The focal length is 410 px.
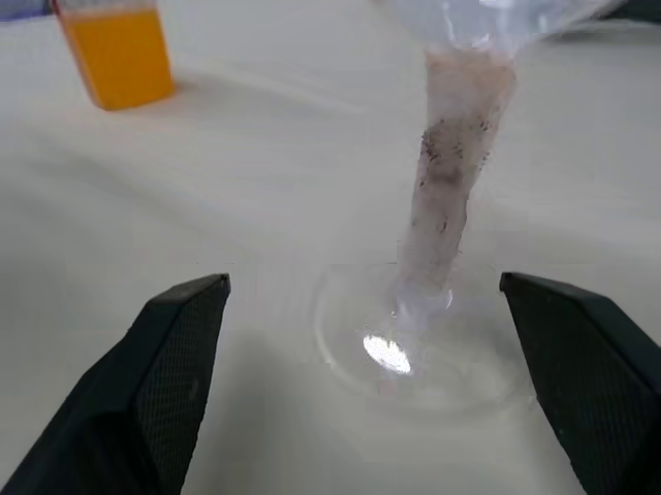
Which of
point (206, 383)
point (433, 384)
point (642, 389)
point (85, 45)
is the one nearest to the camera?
point (642, 389)

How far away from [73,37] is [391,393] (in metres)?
0.270

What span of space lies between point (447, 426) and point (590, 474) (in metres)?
0.038

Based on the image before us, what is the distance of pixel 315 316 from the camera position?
13.2cm

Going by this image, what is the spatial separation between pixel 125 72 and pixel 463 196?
0.830ft

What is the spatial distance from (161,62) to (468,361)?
0.889 feet

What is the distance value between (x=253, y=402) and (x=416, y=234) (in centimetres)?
6.5

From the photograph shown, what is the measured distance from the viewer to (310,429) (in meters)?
0.103

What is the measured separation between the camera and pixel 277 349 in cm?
12.2

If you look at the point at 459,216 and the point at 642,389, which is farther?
the point at 459,216

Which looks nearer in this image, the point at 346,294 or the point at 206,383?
the point at 206,383

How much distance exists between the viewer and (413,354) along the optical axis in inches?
4.73

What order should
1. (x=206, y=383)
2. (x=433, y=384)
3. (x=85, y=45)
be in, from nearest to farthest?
1. (x=206, y=383)
2. (x=433, y=384)
3. (x=85, y=45)

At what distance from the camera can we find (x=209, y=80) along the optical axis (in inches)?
12.62

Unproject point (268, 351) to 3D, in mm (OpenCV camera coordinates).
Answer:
(-17, 31, 121)

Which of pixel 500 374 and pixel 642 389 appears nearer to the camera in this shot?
pixel 642 389

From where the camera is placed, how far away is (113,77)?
0.261m

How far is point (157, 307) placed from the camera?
0.074 meters

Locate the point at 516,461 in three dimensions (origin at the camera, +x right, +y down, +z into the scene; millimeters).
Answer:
(44, 48, 91)

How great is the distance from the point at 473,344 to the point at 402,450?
0.039 metres

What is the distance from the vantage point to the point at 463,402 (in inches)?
4.26

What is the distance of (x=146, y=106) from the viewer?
28.6cm

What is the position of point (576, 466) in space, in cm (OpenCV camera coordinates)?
(4.6, 3.9, 7.3)
